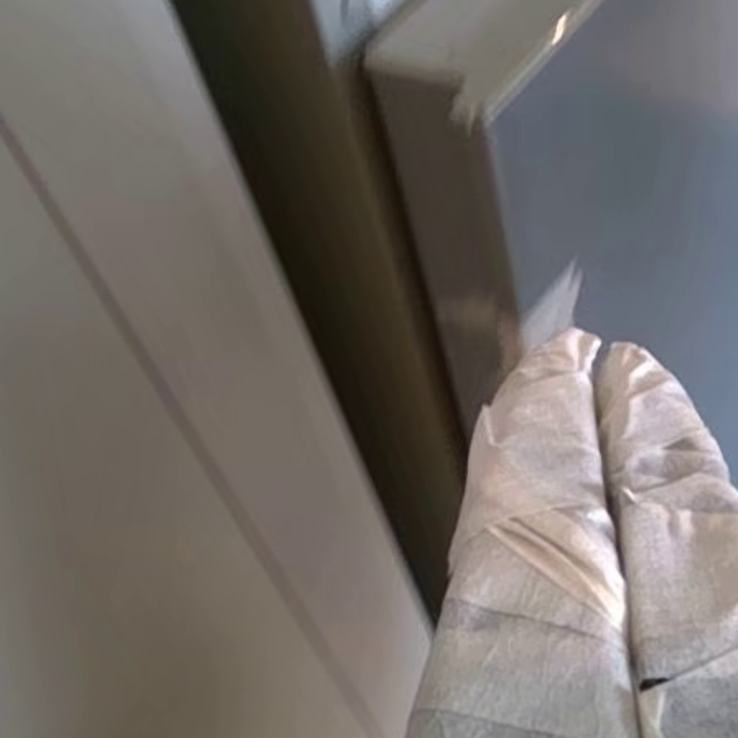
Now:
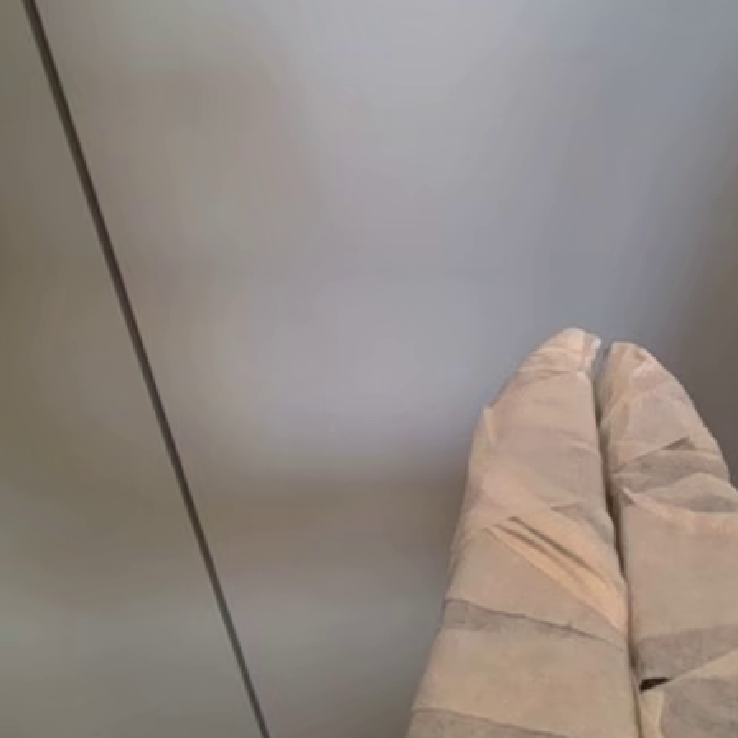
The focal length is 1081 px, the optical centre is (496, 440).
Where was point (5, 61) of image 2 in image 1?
out of view
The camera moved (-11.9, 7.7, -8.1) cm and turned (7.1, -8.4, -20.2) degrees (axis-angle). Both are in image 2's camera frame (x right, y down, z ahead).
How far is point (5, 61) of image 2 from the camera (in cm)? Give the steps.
In image 1: out of view, so can't triangulate
Depth ≈ 38.3 cm
